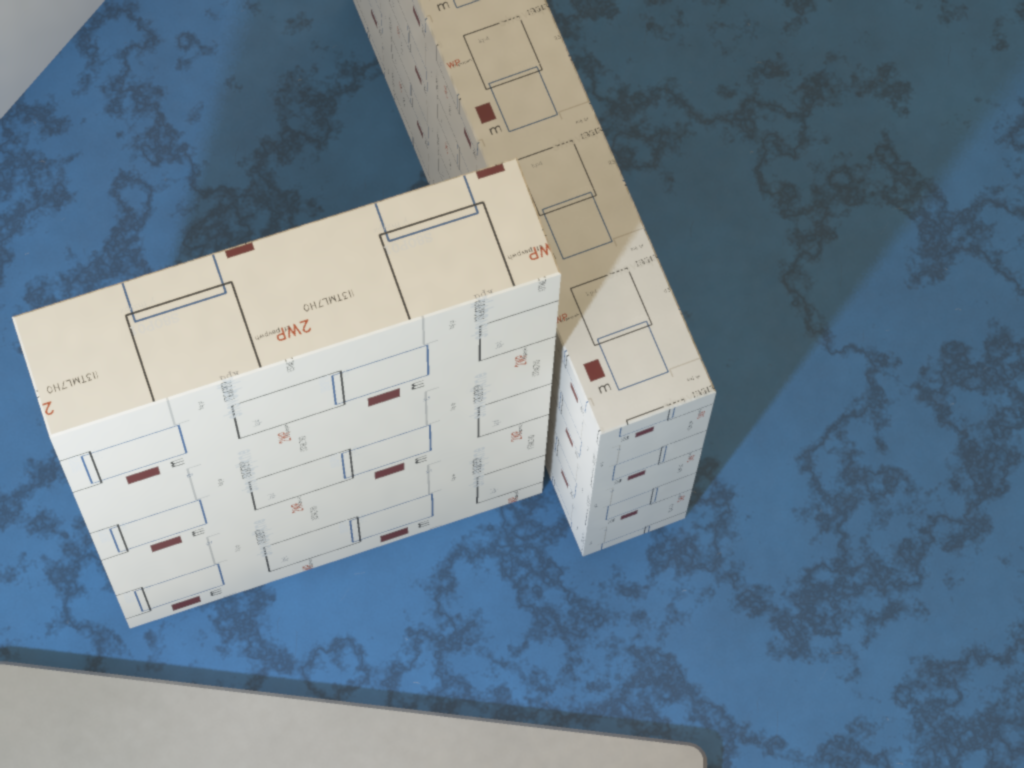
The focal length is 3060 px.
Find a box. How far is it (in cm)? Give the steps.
Location: (305, 391)
Edge pixels: (65, 474), (556, 319)
Size in pixels = √((556 − 65)² + (474 − 319)²) = 515 px
Physical size ≈ 20.2 cm
Distance from the camera = focal length × physical size ÷ size in pixels = 3060 × 20.2 ÷ 515 = 120.0 cm
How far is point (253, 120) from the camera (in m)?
1.500
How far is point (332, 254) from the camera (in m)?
1.165
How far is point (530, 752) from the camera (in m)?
1.389
